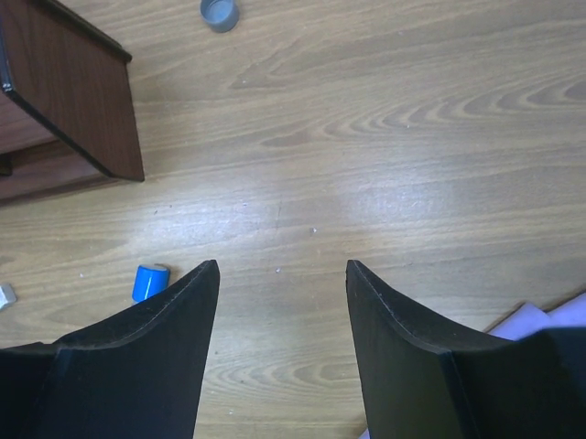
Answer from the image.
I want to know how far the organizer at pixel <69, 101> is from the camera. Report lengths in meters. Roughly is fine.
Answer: 0.27
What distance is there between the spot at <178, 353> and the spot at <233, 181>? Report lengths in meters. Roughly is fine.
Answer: 0.25
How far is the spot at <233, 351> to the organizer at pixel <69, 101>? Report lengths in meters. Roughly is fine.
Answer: 0.25
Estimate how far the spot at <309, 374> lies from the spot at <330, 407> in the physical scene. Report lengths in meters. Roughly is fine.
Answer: 0.03
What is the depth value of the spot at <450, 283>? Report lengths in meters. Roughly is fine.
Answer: 0.30
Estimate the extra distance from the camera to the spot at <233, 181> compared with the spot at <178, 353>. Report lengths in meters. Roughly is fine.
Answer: 0.24
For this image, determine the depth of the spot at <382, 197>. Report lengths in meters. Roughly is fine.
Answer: 0.31
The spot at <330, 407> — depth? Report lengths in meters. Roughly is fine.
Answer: 0.32
